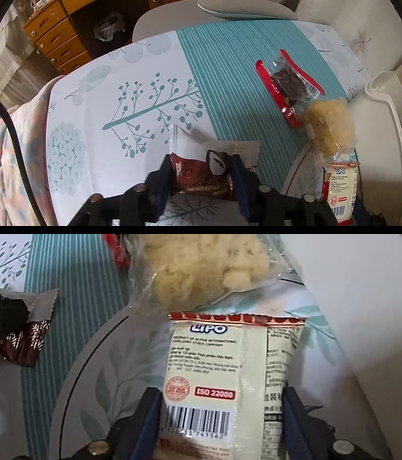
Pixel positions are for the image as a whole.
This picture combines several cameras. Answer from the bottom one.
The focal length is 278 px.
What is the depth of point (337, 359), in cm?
13.9
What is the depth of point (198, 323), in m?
0.132
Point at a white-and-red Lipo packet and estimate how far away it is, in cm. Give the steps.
Location: (233, 372)
Edge pixels: (164, 383), (281, 396)
Apparent span = √((281 - 164)² + (396 - 383)²) = 118 px
Real span ≈ 5.1 cm
Depth = focal length · real span / apparent span = 278 · 5.1 / 118 = 12.0 cm
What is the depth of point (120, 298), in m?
0.162
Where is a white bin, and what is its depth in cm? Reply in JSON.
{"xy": [391, 299], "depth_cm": 8.7}
